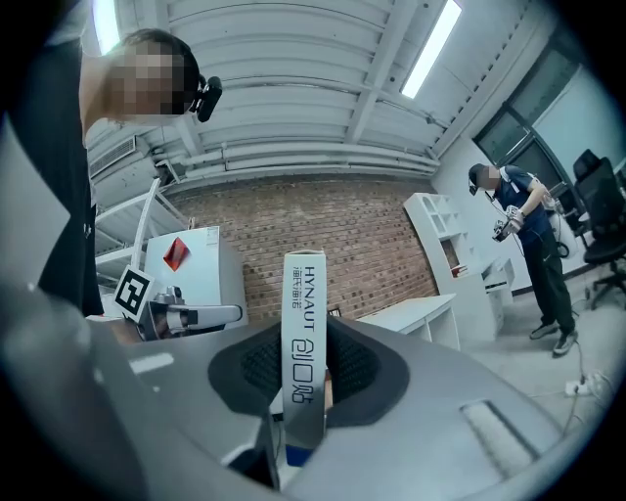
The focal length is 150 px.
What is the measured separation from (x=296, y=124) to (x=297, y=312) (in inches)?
83.51

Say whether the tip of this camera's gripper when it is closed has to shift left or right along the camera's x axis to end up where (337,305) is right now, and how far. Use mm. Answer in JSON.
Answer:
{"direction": "right", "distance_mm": 244}

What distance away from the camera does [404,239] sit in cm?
172.7

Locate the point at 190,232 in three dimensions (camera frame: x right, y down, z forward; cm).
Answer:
(-71.1, -6.9, 71.4)

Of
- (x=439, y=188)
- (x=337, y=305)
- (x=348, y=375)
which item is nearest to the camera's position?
(x=348, y=375)

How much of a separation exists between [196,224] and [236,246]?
1.879 feet

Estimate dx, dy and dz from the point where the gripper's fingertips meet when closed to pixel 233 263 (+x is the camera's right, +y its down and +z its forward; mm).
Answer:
(-551, 84, 857)

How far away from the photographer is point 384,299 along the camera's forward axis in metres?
1.387

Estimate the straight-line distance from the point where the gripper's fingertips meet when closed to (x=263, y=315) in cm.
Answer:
127.1

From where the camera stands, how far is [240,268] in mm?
1137

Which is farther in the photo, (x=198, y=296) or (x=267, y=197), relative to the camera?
(x=267, y=197)

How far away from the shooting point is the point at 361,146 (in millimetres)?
1600

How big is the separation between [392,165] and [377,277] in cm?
182.1

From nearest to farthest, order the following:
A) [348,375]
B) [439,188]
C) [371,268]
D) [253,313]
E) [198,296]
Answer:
1. [348,375]
2. [198,296]
3. [253,313]
4. [371,268]
5. [439,188]

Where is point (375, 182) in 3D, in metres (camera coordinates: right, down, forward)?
(0.955, -0.943, 2.056)

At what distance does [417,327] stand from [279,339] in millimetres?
1061

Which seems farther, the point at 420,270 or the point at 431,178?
the point at 431,178

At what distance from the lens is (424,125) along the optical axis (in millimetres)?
1647

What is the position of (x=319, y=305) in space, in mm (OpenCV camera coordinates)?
(4, 36, 81)

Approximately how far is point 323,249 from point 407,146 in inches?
95.21

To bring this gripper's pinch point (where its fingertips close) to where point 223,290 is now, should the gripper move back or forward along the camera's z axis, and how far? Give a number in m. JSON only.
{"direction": "forward", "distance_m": 0.590}

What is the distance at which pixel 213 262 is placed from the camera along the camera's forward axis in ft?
2.257

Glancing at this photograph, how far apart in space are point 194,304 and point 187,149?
169.6 cm

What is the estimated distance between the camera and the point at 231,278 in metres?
0.868

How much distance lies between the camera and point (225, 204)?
59.39 inches

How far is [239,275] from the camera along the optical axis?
3.544 feet
